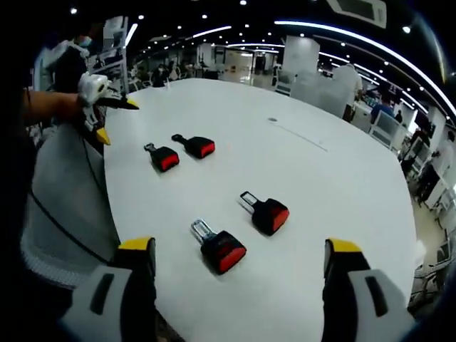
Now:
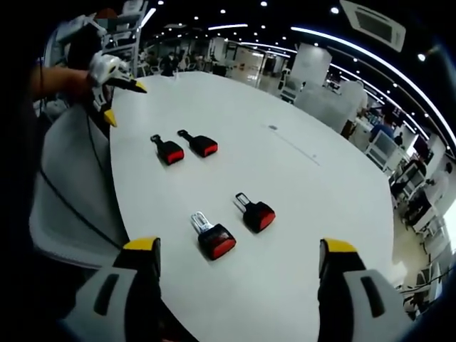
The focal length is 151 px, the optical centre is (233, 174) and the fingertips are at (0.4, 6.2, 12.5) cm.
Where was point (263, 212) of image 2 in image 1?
[275, 210]
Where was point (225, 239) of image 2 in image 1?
[233, 248]
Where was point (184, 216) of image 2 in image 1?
[184, 224]
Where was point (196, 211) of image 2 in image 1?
[196, 218]
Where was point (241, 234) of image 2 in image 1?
[252, 238]
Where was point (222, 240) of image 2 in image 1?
[230, 249]
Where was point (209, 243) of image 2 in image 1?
[215, 254]
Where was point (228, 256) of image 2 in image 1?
[239, 267]
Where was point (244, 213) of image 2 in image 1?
[252, 214]
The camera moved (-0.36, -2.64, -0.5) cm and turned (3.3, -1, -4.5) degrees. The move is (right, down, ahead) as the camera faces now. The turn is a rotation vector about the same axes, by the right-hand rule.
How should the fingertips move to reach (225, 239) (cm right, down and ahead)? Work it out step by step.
In image 1: (233, 248)
Lens distortion: too large to triangulate
Depth by eye ≈ 21.8 cm
Right of the camera ≈ -1.2 cm
Down from the camera ≈ 10.1 cm
From the fingertips = (right, down, depth) − fingertips = (-1.2, 10.1, 21.8) − (0.4, 6.2, 12.5) = (-1.6, 3.9, 9.3) cm
Would closing now pinch that exact spot? no
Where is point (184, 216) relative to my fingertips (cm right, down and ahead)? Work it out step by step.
In image 1: (184, 224)
Lens distortion: too large to triangulate
Depth by eye ≈ 25.9 cm
Right of the camera ≈ -8.8 cm
Down from the camera ≈ 7.6 cm
From the fingertips = (right, down, depth) − fingertips = (-8.8, 7.6, 25.9) − (0.4, 6.2, 12.5) = (-9.2, 1.4, 13.4) cm
Would closing now pinch that exact spot? no
